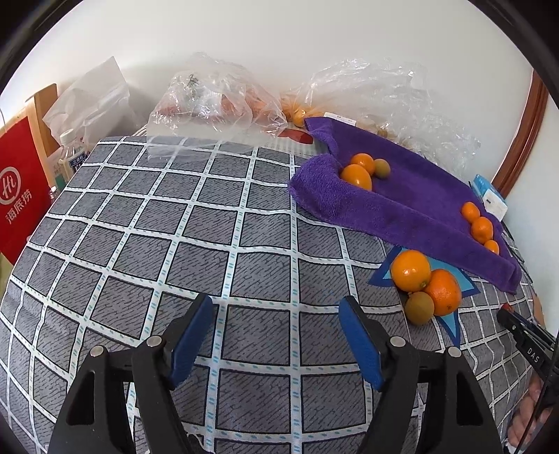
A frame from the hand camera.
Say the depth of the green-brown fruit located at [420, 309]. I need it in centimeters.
approx. 12.2 cm

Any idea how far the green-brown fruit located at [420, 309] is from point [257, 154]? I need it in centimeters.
approx. 21.3 cm

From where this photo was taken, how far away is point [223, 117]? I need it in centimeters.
approx. 23.2 cm

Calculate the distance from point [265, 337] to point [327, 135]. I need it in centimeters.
approx. 20.2 cm

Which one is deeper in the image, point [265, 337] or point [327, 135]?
point [327, 135]

